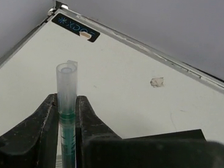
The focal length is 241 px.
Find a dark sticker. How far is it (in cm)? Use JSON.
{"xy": [76, 27], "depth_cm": 53.3}
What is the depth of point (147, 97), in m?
0.45
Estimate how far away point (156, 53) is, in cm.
51.6
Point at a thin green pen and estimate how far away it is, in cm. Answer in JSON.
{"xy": [68, 136], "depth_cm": 15.8}
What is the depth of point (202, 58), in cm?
48.8
